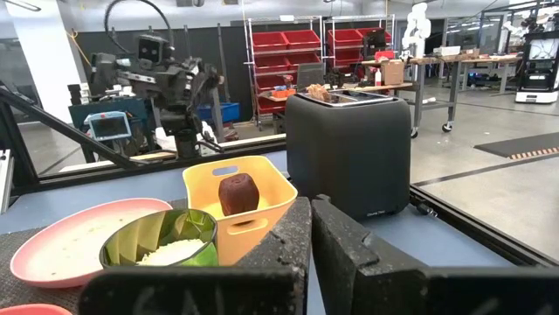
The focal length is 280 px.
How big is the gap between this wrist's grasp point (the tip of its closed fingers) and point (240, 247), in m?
0.252

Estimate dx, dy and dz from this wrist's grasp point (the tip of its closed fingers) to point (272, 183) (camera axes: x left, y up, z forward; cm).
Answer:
(2.3, -2.1, 35.3)

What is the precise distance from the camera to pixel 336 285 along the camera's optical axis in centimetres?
7.1

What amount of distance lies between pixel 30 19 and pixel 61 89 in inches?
35.54

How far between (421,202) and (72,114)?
109.40 inches

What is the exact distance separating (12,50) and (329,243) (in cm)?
540.2

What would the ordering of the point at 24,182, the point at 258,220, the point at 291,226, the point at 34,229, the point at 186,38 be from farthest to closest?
the point at 186,38 > the point at 24,182 > the point at 34,229 > the point at 258,220 > the point at 291,226

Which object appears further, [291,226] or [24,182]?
[24,182]

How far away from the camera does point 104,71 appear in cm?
46.1

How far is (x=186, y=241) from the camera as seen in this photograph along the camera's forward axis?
0.876 ft

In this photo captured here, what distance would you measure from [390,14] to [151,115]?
4191mm

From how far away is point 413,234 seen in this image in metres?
0.384

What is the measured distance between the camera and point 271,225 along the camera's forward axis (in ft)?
1.111

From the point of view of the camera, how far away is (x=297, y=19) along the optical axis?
439.0 cm

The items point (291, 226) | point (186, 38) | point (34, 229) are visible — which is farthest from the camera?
point (186, 38)

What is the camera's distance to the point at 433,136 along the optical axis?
134.38 inches

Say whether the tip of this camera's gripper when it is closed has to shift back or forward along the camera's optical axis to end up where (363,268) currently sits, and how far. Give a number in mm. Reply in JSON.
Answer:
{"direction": "back", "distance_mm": 53}

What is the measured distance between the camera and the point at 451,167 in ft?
8.362

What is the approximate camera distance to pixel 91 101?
2463 millimetres

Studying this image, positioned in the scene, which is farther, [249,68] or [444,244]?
[249,68]

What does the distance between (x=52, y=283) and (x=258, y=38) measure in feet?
14.451

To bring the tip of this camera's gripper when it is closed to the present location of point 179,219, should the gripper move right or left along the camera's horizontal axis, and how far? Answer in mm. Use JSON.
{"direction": "left", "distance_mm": 106}

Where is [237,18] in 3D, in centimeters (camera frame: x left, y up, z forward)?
(66.3, 213.5, 427.6)

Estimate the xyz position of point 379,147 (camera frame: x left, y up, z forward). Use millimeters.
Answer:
(-132, 15, 375)

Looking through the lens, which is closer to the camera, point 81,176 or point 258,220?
point 258,220

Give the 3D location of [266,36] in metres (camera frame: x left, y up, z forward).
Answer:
(0.209, 1.861, 4.269)

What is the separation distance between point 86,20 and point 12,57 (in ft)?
3.546
